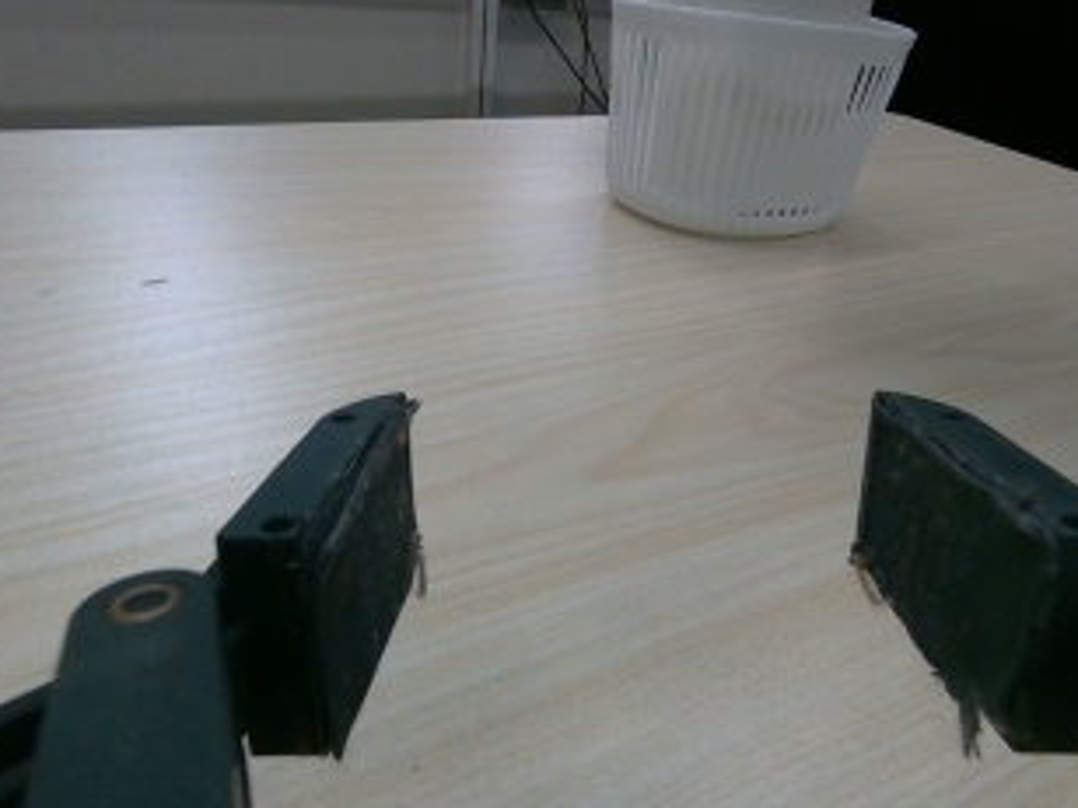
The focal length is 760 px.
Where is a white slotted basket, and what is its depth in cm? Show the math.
Location: (754, 117)
Edge pixels: (613, 88), (870, 142)
Apparent span = √((870 - 613)² + (142 - 88)²) = 263 px
True span ≈ 12.3 cm
Depth = focal length · true span / apparent span = 760 · 12.3 / 263 = 35.5 cm
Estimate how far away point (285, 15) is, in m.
1.355
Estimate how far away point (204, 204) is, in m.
0.329
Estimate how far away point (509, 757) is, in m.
0.134
